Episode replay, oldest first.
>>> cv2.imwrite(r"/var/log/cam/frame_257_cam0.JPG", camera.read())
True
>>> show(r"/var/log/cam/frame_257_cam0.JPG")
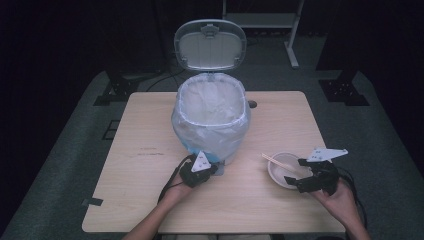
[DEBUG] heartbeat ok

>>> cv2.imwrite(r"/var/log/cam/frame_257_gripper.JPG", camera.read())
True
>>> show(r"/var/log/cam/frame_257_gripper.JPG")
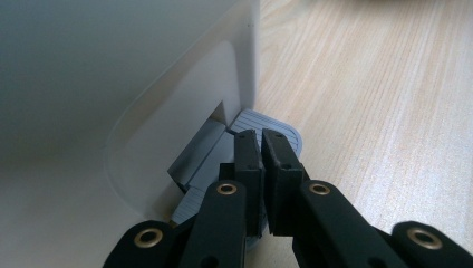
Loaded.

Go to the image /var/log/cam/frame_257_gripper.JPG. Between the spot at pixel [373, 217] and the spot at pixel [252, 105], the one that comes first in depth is the spot at pixel [373, 217].
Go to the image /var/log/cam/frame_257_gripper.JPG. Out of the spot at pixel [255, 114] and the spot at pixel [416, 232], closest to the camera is the spot at pixel [416, 232].
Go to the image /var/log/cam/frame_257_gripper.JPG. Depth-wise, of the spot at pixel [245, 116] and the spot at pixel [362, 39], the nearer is the spot at pixel [245, 116].
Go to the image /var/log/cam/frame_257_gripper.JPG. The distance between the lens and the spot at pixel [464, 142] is 12.1 centimetres.
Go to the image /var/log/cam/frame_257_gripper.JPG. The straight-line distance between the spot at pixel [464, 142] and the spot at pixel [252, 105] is 10.8 centimetres.
